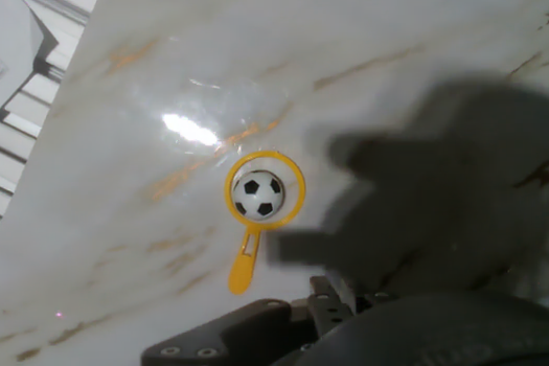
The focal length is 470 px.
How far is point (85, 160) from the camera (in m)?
0.352
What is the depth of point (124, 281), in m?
0.358
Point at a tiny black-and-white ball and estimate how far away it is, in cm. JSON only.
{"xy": [258, 195], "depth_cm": 31.9}
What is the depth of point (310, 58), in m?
0.345
